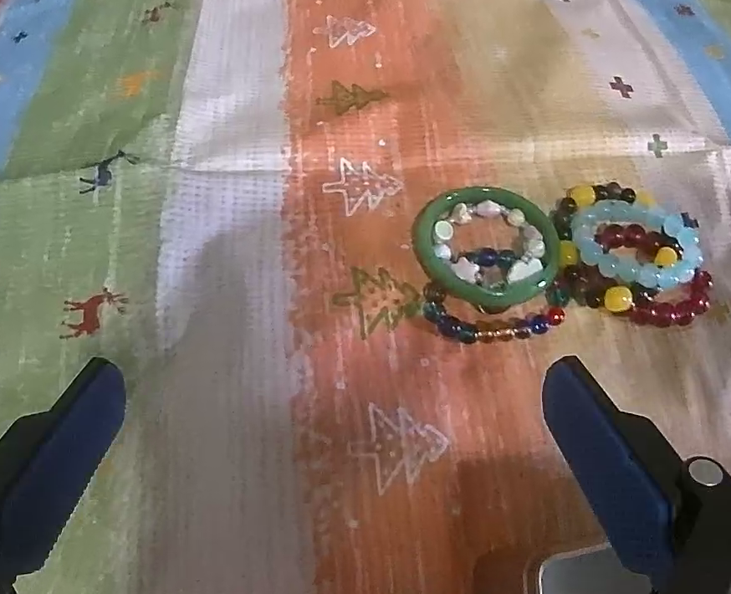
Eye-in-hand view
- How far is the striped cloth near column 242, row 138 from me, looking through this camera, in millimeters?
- Approximately 273 millimeters.
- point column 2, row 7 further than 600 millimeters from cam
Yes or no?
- No.
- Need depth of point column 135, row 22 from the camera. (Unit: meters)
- Approximately 0.317 meters.
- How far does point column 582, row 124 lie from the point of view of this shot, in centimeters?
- Approximately 28.8 centimeters.
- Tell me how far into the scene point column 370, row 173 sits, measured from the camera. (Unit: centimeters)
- Approximately 27.0 centimeters.
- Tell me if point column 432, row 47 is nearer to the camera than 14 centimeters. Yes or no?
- No.
